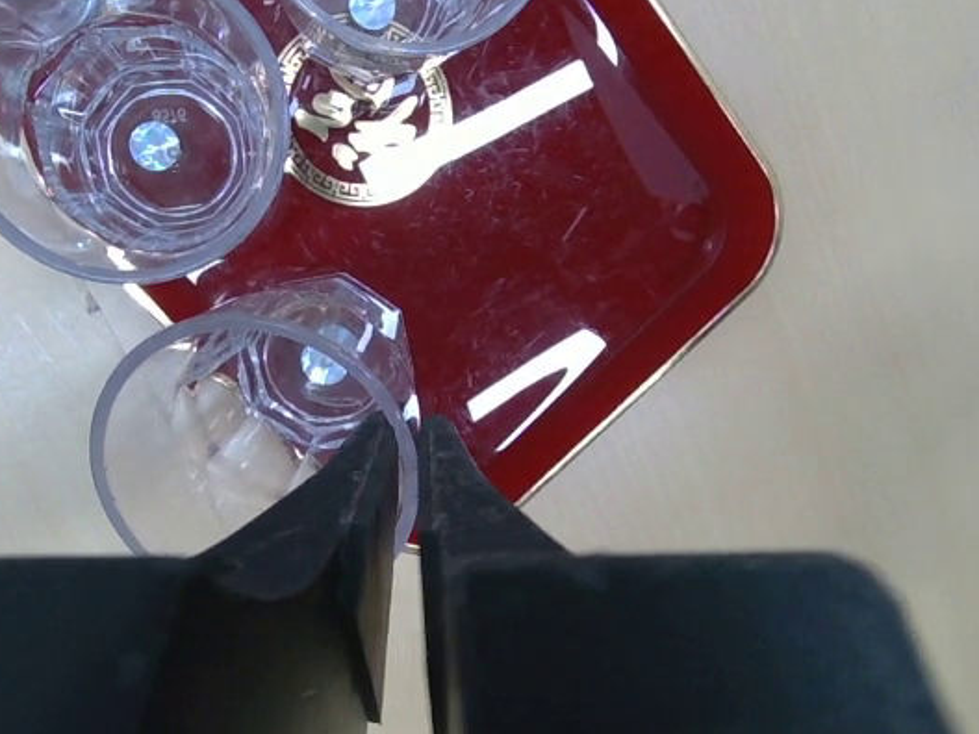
What is the fingertip distance to the dark red tray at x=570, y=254?
105 millimeters
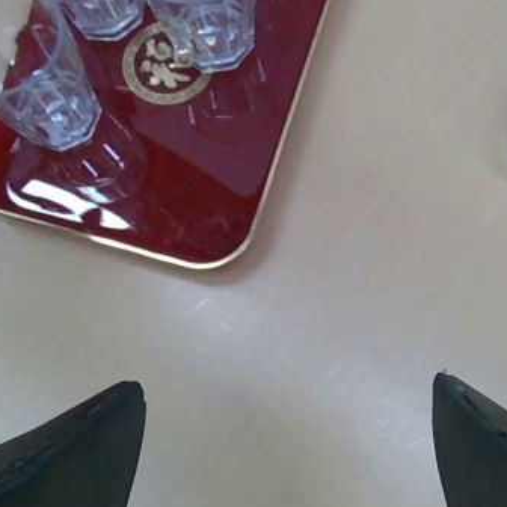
What is the fingertip distance to the dark red tray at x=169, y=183?
223 millimeters
